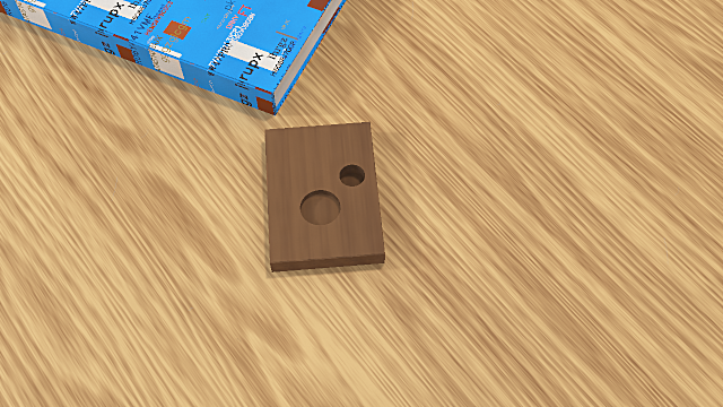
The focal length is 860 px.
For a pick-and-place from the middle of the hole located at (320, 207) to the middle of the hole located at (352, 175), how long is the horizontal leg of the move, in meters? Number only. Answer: 0.026
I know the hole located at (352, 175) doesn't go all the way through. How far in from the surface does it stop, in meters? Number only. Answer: 0.009
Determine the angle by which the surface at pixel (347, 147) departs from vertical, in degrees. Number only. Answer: 90
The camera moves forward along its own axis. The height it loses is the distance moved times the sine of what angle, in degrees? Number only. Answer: 60
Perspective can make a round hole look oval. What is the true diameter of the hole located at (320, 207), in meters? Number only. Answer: 0.021
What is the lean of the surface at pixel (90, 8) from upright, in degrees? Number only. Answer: 90
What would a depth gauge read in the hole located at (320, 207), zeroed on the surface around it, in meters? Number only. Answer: 0.004
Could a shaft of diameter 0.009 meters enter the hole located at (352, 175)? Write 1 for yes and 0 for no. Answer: 1
